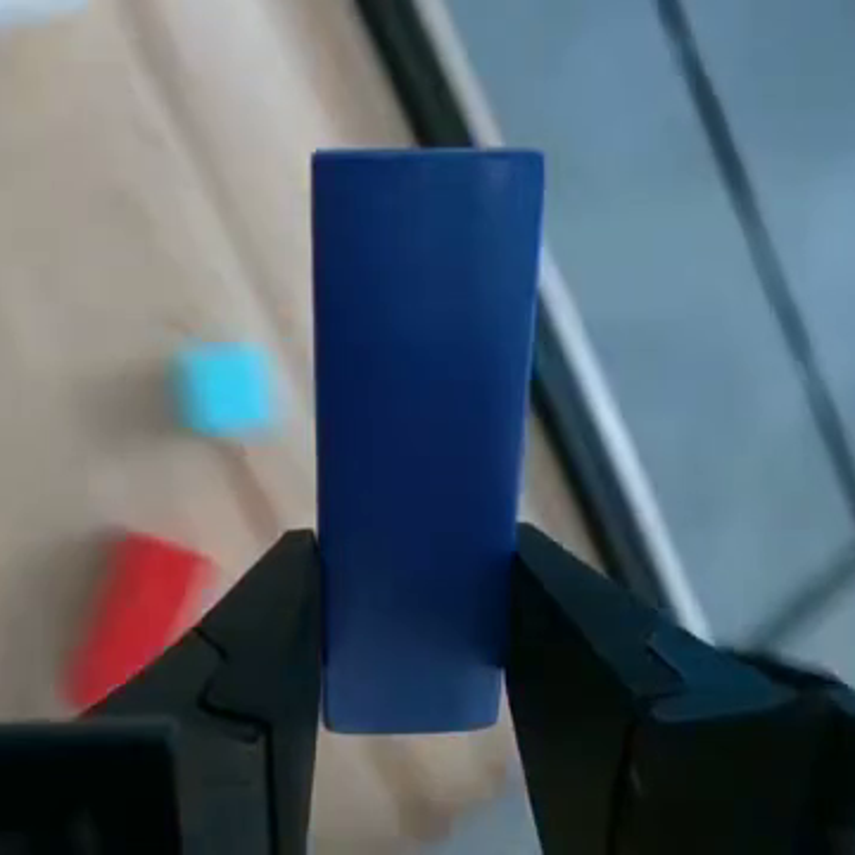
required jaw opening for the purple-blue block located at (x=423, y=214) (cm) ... 2.4
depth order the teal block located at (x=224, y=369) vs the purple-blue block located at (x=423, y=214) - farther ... teal block
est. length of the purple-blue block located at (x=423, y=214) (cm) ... 7.1
